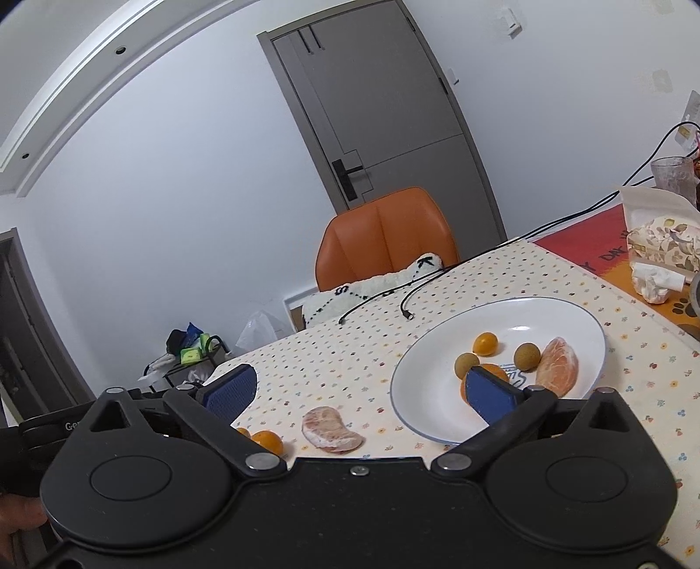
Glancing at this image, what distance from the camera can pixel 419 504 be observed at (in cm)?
4.6

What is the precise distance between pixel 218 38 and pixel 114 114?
0.870 meters

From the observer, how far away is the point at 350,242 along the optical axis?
1.063 m

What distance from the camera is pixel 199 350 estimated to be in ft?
5.833

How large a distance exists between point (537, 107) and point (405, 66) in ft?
3.011

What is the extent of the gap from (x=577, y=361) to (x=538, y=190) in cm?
124.1

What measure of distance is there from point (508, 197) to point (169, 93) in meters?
2.088

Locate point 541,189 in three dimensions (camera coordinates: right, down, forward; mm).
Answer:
(772, -426, 1195)

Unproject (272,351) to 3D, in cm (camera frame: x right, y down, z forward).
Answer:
(-17.3, 12.2, 62.6)

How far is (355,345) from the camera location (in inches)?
19.87

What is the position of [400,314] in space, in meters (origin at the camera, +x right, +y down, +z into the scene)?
(0.067, 0.040, 0.538)

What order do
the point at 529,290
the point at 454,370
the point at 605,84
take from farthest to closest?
the point at 605,84 → the point at 529,290 → the point at 454,370

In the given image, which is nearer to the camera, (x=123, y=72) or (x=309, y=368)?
(x=309, y=368)

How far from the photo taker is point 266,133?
63.78 inches

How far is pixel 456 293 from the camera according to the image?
51.9 cm

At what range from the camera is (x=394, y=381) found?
0.305m

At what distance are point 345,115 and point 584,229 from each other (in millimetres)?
1454

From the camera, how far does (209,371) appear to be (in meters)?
1.813

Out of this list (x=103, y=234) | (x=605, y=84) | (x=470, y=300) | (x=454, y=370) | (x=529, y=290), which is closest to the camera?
(x=454, y=370)

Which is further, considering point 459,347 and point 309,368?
point 309,368

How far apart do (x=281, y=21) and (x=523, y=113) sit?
145.1cm

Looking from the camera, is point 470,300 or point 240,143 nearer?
point 470,300

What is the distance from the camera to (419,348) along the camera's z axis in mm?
348
